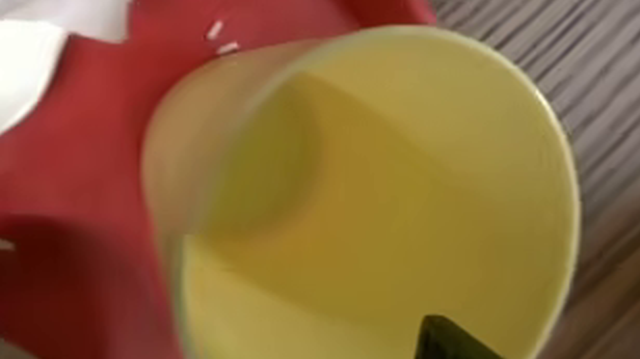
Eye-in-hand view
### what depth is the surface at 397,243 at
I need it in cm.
16.5 cm

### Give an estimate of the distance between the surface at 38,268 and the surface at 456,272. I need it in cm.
10.7 cm

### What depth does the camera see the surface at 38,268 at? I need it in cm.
17.5 cm

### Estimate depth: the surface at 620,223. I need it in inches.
10.2 in

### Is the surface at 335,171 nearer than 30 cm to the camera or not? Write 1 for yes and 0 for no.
1

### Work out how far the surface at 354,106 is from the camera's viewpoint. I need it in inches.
6.8 in

